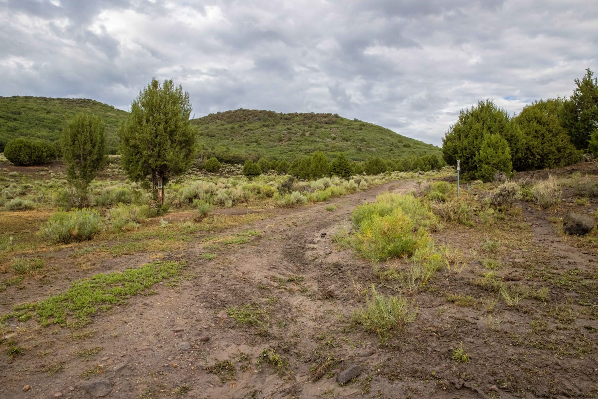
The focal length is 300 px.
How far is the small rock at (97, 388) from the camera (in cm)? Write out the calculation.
Edges: (83, 388), (112, 384)
Actual size ≈ 28.4 cm
Size in the image = √((112 − 83)² + (388 − 384)²) = 29 px
Distance from the camera = focal length × actual size ÷ size in the image = 300 × 28.4 ÷ 29 = 293.8 cm
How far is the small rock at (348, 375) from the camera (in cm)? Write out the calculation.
Edges: (337, 380), (360, 367)
Actual size ≈ 28.5 cm
Size in the image = √((360 − 337)² + (380 − 367)²) = 26 px
Distance from the camera = focal length × actual size ÷ size in the image = 300 × 28.5 ÷ 26 = 328.8 cm
